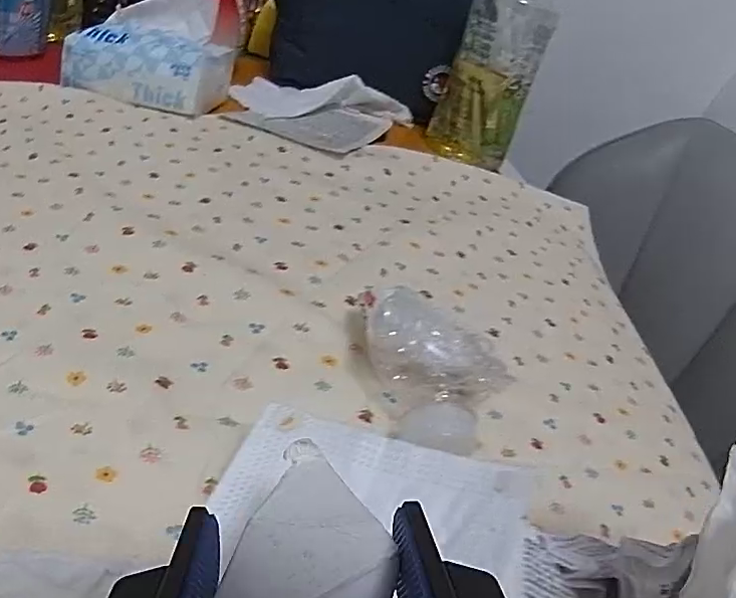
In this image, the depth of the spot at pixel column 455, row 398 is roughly 298 mm.
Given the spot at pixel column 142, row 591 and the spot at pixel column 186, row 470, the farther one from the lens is the spot at pixel column 186, row 470.
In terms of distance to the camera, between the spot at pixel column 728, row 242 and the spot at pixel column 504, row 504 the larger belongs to the spot at pixel column 728, row 242.
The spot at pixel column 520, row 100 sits 591 mm from the camera.
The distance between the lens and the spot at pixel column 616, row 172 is 663 mm.
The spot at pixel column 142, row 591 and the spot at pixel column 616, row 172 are 690 mm apart.
